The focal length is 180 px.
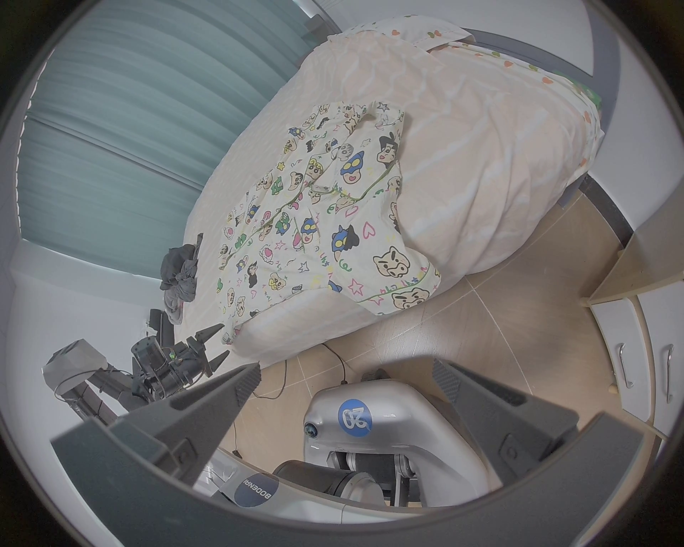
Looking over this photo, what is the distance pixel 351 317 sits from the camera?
0.347m

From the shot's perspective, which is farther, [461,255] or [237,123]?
[237,123]

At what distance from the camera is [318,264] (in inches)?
11.78

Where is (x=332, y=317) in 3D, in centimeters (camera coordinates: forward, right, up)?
(33.8, -1.6, -8.1)

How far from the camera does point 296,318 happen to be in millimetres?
339

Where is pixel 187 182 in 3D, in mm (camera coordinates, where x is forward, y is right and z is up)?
(1286, -1436, 850)

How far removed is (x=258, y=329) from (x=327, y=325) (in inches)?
6.25

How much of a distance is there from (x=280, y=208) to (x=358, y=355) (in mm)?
584

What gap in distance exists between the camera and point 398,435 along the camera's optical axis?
0.311 meters

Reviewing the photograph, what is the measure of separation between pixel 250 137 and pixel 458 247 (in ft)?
3.730

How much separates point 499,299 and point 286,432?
3.788 ft

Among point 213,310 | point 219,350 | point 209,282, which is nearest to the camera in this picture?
point 219,350

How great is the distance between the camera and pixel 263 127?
0.738 metres

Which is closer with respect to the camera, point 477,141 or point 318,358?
point 477,141

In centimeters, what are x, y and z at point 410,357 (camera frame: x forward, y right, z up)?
(57.3, 23.4, -28.2)

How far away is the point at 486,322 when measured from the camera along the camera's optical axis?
0.462 metres

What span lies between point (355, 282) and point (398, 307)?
0.074 m

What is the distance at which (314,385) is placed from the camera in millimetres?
762

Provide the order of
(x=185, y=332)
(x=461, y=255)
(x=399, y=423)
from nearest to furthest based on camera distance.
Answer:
1. (x=461, y=255)
2. (x=399, y=423)
3. (x=185, y=332)

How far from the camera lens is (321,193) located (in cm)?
32.0

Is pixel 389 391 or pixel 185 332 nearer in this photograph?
pixel 389 391

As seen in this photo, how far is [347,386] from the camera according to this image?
1.443 ft

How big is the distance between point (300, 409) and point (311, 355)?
29.5 cm
